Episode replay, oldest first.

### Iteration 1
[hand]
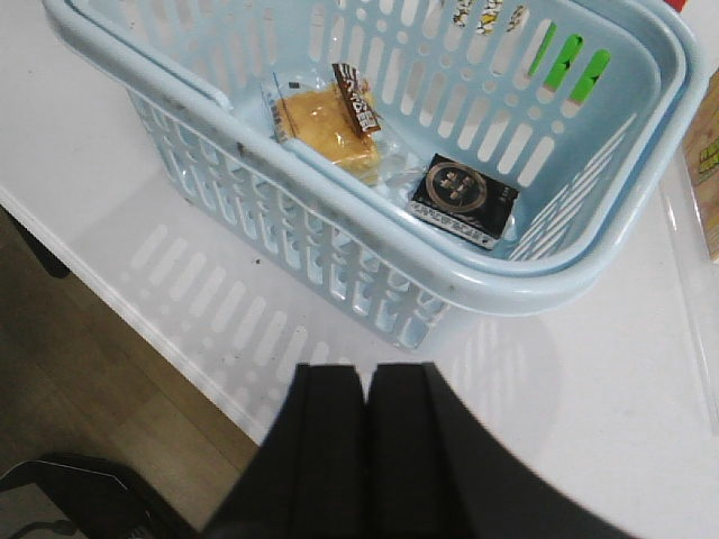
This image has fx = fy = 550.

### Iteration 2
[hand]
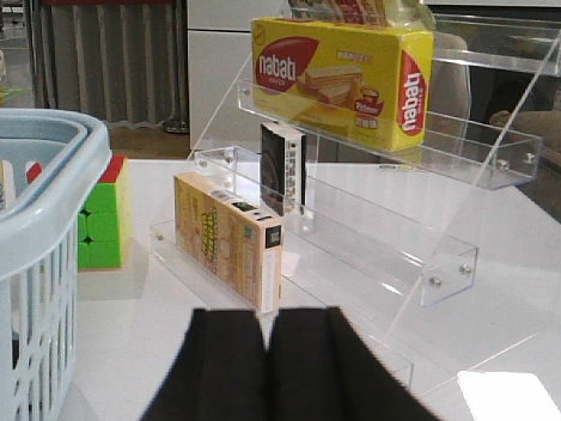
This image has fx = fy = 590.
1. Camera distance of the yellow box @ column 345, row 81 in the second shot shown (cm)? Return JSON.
{"answer_cm": 48.6}
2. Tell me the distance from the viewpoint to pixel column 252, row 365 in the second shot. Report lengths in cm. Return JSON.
{"answer_cm": 9.6}
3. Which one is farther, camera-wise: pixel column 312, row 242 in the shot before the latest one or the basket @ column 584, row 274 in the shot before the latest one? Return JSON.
{"answer": "pixel column 312, row 242 in the shot before the latest one"}
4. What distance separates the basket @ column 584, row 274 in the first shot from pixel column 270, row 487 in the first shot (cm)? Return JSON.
{"answer_cm": 17.9}
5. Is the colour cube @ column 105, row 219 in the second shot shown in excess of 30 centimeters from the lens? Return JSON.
{"answer": true}
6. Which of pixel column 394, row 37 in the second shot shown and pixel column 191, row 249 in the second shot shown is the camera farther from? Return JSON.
{"answer": "pixel column 191, row 249 in the second shot shown"}
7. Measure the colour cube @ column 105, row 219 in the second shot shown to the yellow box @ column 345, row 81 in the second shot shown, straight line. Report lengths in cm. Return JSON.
{"answer_cm": 25.5}
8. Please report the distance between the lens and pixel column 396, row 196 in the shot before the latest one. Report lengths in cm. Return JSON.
{"answer_cm": 45.0}
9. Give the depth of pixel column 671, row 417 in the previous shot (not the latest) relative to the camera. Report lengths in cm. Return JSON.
{"answer_cm": 39.4}
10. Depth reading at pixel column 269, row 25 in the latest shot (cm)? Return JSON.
{"answer_cm": 55.2}
